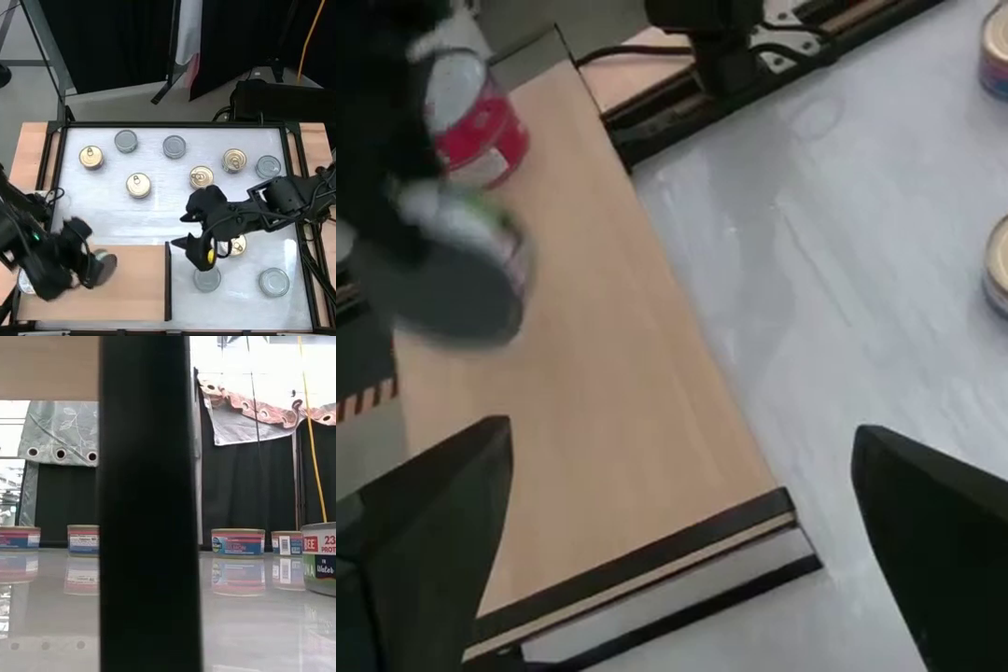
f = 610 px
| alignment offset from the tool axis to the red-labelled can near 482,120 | left by 114mm, then up by 51mm |
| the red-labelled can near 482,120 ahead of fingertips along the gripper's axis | 346mm |
